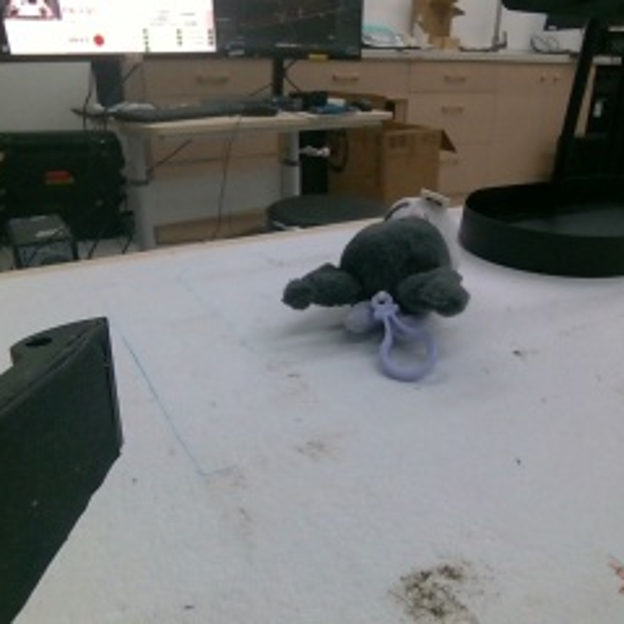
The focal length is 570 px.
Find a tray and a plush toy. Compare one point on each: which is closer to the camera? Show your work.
Tray: at (531, 240), depth ≈ 39.1 cm
Plush toy: at (393, 276), depth ≈ 29.1 cm
Comparison: 29.1 < 39.1
Closer to the camera: plush toy
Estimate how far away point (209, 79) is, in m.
2.351
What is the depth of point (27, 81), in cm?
260.4
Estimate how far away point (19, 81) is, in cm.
258.9
